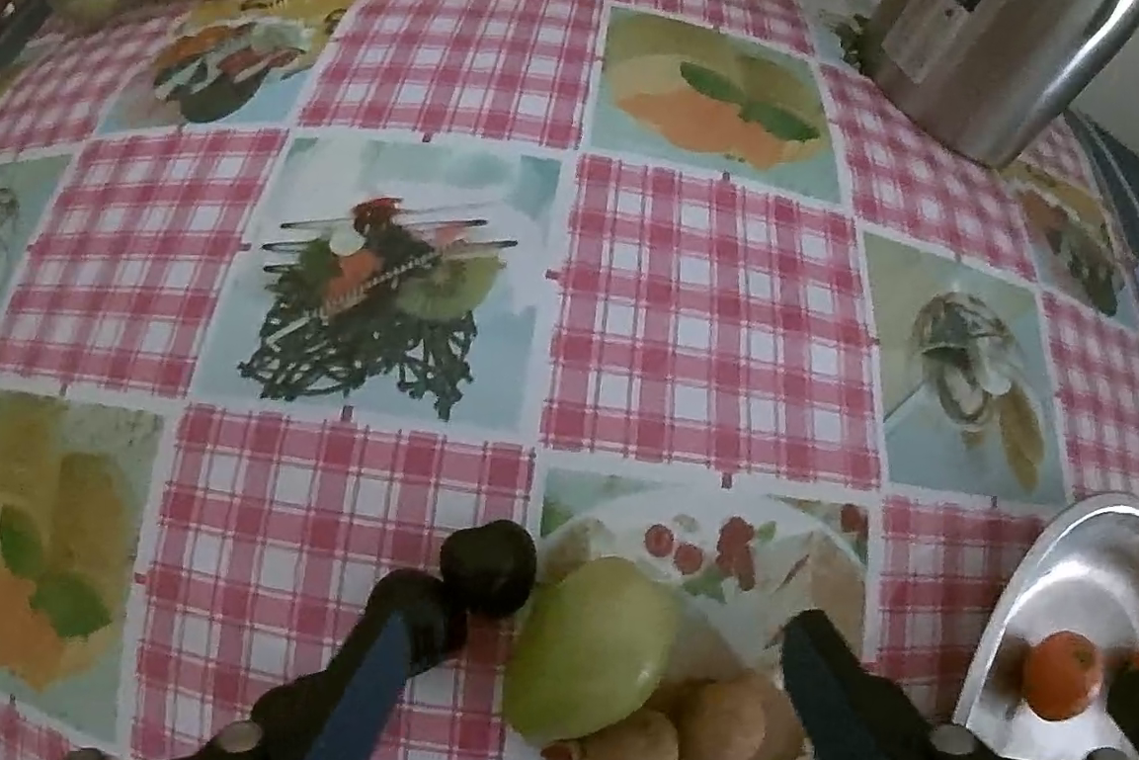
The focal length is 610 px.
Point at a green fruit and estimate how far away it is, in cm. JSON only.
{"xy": [592, 649], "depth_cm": 14.1}
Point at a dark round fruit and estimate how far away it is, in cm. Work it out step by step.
Pixel: (488, 564)
Opposite edges: (441, 569), (535, 569)
Span in pixels = 535 - 441 = 94 px
Actual span ≈ 2.6 cm
Distance = focal length * actual span / span in pixels = 610 * 2.6 / 94 = 16.9 cm
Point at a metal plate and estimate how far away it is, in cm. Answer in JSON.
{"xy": [1102, 568], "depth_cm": 20.3}
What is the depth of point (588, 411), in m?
0.19
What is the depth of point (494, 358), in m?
0.19
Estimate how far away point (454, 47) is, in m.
0.23
